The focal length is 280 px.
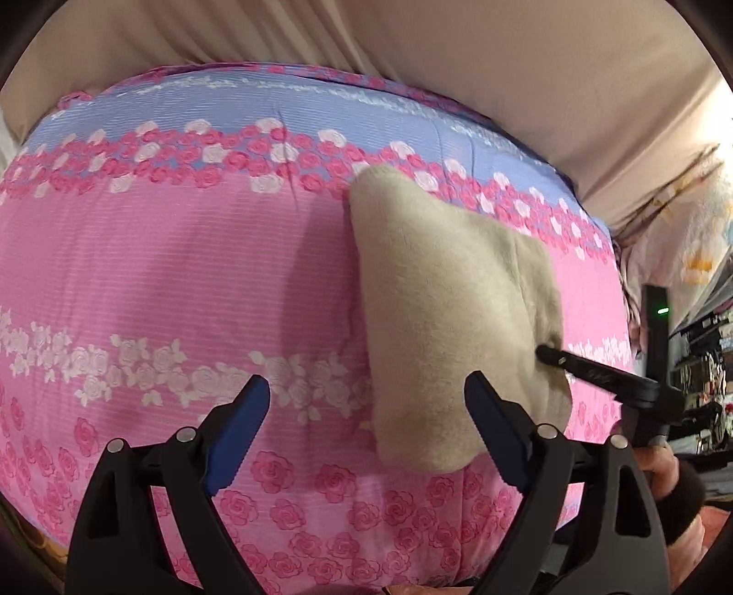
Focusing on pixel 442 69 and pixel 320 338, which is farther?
pixel 442 69

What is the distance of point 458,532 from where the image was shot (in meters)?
0.22

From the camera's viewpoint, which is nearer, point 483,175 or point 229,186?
point 229,186

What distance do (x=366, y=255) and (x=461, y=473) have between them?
0.787 feet

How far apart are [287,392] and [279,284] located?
96 millimetres

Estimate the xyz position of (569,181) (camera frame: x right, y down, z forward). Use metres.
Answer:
(0.504, -0.293, 0.515)

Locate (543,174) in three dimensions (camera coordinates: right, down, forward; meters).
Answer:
(0.401, -0.281, 0.496)

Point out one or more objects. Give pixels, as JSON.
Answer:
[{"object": "small cream fleece garment", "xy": [451, 293]}, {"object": "green light", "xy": [662, 311]}]

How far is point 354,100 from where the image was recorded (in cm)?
38.2

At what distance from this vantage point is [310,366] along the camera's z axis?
0.773 ft

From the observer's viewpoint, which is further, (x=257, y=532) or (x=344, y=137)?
(x=344, y=137)

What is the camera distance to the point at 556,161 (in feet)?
1.58

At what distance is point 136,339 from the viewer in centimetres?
19.1

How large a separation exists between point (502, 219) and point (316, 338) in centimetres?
35.5

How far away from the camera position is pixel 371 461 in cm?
22.2

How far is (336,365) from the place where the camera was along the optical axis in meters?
0.24

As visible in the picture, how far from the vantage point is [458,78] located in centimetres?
35.9

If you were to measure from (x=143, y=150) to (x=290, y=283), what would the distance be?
11.68 inches
